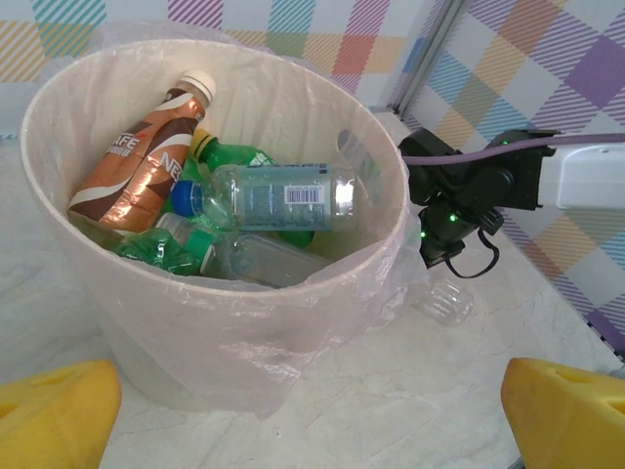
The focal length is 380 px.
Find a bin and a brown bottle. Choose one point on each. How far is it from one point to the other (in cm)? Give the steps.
Bin: at (235, 323), depth ≈ 19.2 cm
Brown bottle: at (145, 149), depth ≈ 29.9 cm
Difference in the image plane ≈ 14.5 cm
Depth difference = 29.9 - 19.2 = 10.7 cm
Distance = √(difference in the image plane² + depth difference²) = √(14.5² + 10.7²) = 18.0 cm
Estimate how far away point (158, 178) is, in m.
0.304
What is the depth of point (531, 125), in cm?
76.9
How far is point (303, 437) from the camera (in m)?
0.435
